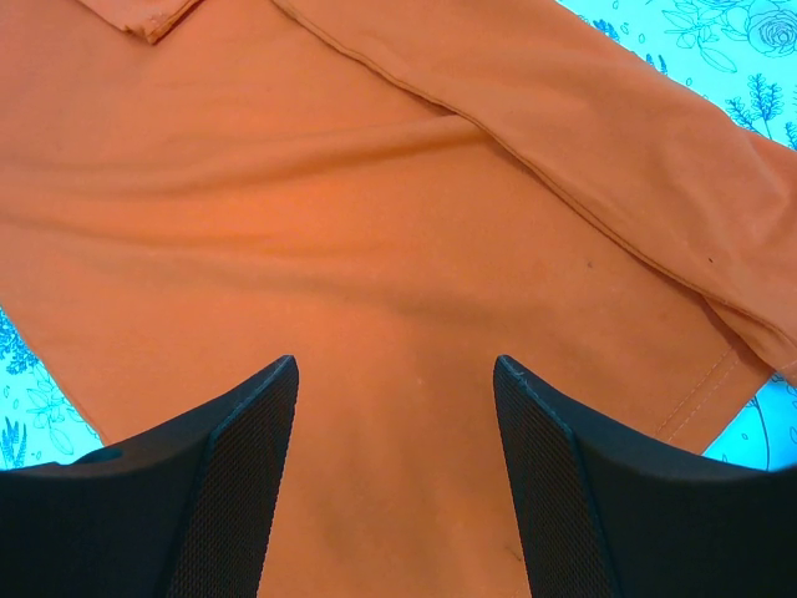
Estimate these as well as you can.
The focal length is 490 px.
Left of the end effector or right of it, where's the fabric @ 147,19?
left
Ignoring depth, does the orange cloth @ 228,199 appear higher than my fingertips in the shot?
yes
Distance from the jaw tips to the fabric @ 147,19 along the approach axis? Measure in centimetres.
25.4
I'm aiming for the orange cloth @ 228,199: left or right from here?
left
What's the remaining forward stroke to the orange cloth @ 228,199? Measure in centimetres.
14.2
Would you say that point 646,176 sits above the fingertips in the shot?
yes
